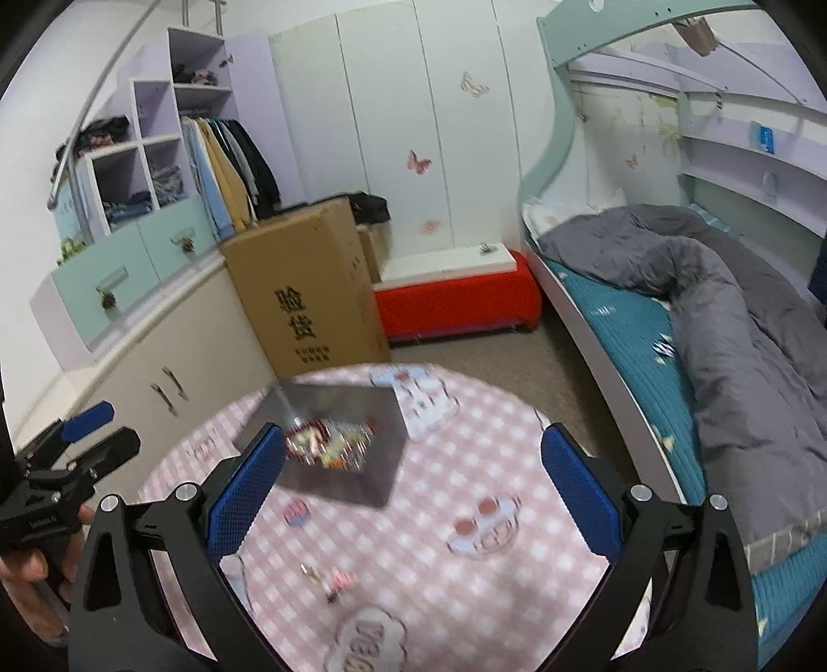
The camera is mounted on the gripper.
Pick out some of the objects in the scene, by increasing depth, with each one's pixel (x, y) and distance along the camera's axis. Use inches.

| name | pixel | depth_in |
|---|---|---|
| wrapped candy | [339, 582] | 7.8 |
| gray box | [372, 487] | 9.2 |
| large cardboard box | [301, 280] | 41.9 |
| yellow jacket | [232, 188] | 42.6 |
| black bag | [366, 209] | 53.1 |
| white pillow | [540, 217] | 56.1 |
| red stool | [490, 302] | 58.1 |

